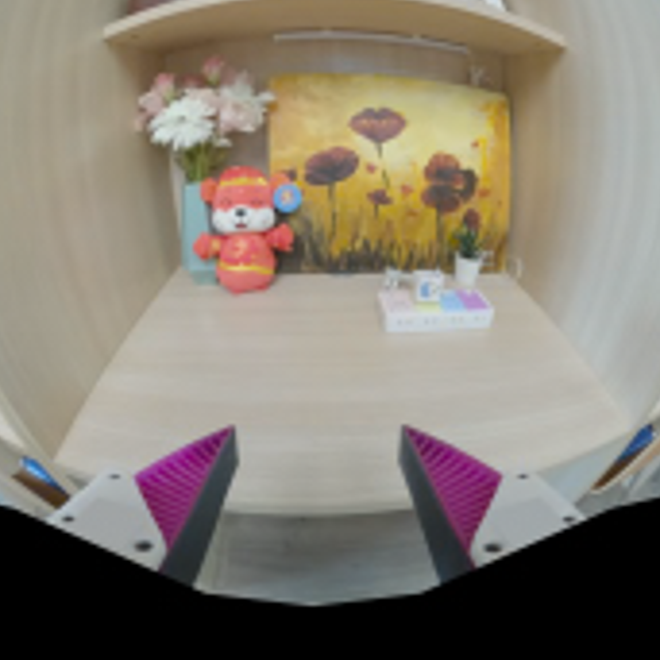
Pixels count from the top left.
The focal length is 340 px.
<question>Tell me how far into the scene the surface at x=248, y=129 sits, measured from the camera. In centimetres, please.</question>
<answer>I'd say 50.2cm.</answer>
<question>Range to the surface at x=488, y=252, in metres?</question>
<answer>That's 0.654m.</answer>
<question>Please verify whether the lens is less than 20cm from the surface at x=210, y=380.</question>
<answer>no</answer>
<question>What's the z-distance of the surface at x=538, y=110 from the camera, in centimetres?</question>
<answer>Looks like 43.5cm.</answer>
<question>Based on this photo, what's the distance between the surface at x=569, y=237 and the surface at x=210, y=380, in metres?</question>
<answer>I get 0.609m.</answer>
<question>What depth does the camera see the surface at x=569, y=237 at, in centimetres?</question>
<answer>Roughly 45.2cm from the viewpoint.</answer>
